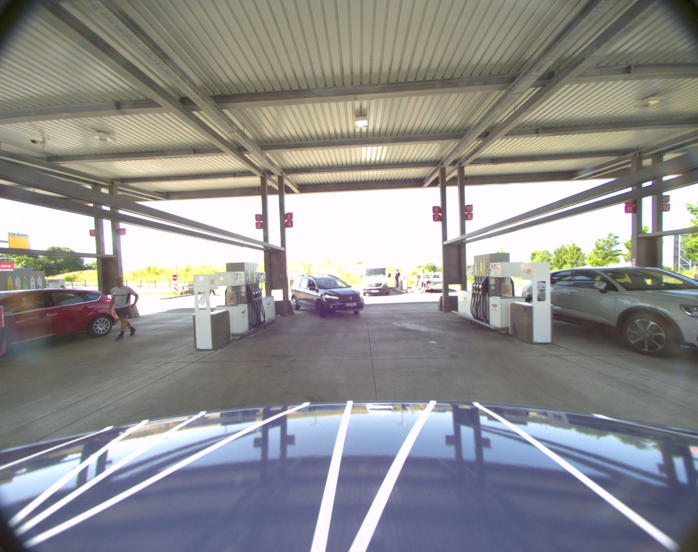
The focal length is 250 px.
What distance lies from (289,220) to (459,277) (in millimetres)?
6961

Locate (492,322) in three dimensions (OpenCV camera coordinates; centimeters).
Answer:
(358, 109, 615)

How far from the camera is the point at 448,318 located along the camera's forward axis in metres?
8.88

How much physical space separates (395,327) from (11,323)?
912 cm

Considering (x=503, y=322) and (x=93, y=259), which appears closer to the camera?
(x=503, y=322)

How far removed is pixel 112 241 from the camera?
9.94 meters

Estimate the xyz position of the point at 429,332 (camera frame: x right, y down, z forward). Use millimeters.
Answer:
(2233, 1520, 6919)

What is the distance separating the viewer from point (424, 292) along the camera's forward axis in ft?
60.4

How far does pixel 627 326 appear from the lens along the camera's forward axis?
14.4ft

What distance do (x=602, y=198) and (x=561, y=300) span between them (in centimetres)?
358

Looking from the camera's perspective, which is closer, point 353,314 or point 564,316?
point 564,316

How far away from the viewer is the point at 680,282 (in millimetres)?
4821

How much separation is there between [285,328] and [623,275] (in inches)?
339

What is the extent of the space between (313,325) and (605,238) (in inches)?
1523

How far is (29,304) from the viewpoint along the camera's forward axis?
6383 millimetres

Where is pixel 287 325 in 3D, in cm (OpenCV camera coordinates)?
(-224, 165, 870)

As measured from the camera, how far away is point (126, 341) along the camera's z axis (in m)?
7.13

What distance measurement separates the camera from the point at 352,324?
8346 millimetres

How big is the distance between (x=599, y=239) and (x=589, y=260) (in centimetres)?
593

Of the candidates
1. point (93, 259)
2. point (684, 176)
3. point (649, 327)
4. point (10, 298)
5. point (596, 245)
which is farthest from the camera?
point (596, 245)

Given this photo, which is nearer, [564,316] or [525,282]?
[525,282]

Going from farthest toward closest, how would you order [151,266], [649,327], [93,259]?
1. [151,266]
2. [93,259]
3. [649,327]

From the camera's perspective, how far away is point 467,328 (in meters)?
7.24
